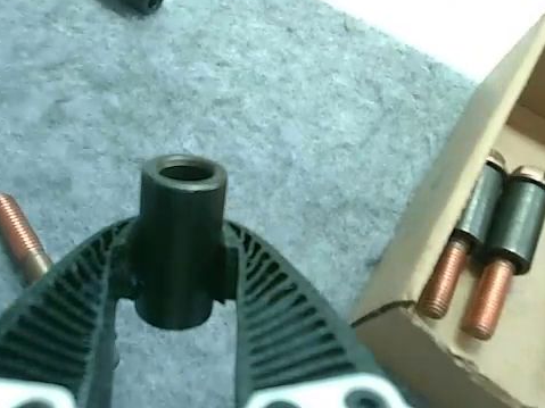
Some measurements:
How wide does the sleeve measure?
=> 21 millimeters
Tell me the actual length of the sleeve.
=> 39 millimeters
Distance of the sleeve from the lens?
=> 107 millimeters
